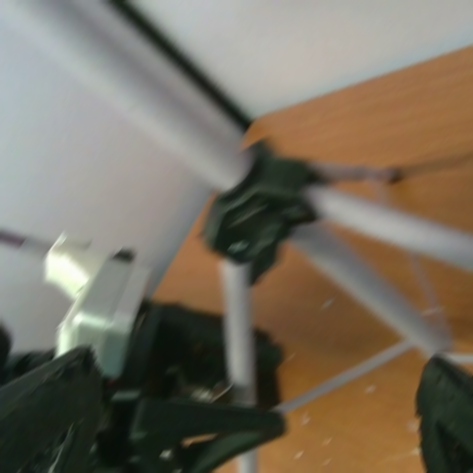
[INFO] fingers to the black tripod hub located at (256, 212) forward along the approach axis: 8 cm
